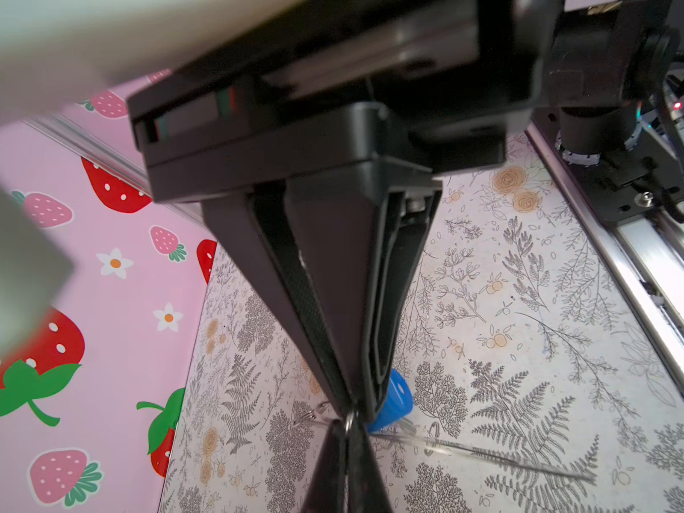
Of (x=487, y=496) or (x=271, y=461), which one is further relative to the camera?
(x=271, y=461)

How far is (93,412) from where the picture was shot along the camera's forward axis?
493mm

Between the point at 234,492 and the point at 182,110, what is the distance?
501 mm

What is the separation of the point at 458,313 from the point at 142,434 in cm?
60.6

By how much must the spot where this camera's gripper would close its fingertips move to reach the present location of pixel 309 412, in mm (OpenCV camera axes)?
(-46, 148, 299)

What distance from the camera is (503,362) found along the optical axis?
28.2cm

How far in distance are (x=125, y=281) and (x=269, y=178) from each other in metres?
0.705

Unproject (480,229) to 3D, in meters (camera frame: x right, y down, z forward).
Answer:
(0.175, -0.031, 0.359)

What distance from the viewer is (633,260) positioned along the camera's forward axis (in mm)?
260

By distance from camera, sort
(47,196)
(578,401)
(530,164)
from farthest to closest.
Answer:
(47,196) → (530,164) → (578,401)

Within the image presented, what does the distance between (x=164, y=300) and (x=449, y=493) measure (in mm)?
655

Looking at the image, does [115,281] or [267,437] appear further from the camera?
[115,281]

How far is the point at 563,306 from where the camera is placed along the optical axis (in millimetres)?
273

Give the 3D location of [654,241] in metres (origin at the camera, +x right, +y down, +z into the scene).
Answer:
(0.284, -0.012, 0.255)

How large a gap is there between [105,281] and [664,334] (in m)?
0.818

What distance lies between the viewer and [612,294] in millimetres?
256

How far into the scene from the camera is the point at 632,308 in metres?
0.248

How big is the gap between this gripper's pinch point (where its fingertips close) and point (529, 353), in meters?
0.260

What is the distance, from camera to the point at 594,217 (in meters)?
0.290

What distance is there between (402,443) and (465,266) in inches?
7.99

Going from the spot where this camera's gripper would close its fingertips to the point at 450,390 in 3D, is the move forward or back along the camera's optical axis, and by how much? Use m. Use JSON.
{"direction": "forward", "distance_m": 0.208}

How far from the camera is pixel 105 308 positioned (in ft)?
1.853

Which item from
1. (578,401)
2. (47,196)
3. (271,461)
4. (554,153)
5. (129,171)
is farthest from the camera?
(129,171)

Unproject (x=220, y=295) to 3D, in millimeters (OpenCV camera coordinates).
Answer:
(-280, 86, 667)

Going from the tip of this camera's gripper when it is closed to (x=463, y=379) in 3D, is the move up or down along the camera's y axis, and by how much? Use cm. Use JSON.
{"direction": "down", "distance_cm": 6.8}

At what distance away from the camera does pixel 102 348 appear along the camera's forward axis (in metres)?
0.537

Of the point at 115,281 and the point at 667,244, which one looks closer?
the point at 667,244
